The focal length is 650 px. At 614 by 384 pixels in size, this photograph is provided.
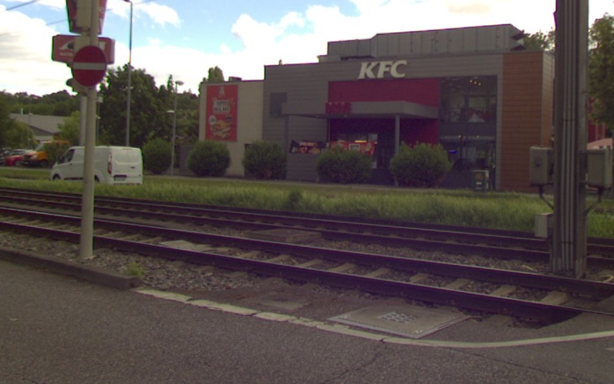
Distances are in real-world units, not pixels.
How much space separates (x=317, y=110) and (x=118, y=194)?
1800cm

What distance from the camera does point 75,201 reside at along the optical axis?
18.4 metres

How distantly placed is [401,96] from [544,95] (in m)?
8.69

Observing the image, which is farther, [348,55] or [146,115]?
[146,115]

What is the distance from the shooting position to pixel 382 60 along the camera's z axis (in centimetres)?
4060

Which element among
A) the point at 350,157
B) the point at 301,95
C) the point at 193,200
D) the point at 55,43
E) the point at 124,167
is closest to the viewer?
the point at 193,200

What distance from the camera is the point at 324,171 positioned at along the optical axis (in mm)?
35357

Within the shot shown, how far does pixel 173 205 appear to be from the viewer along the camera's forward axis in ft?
59.4

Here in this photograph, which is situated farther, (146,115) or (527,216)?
(146,115)

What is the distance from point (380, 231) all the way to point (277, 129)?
34320 millimetres

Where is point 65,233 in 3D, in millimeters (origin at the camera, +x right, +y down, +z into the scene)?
(-4174, 671, 11627)

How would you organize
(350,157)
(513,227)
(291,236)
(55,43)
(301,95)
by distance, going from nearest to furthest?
(291,236) → (513,227) → (350,157) → (301,95) → (55,43)

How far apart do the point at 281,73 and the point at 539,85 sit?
58.3 ft

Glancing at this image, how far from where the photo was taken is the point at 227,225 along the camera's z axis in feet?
43.3

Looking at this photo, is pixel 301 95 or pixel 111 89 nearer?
pixel 301 95

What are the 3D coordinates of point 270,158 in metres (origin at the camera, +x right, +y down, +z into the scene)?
(-2.05, -1.89, 37.53)

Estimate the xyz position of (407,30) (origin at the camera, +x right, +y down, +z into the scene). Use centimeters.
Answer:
(653, -1024, 4149)

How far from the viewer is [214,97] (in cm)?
4842

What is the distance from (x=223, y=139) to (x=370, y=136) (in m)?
12.1

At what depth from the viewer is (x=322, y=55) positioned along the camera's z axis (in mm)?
47041

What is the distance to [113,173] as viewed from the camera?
27.3 meters

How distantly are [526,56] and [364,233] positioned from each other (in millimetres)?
27805

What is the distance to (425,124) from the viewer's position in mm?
39355
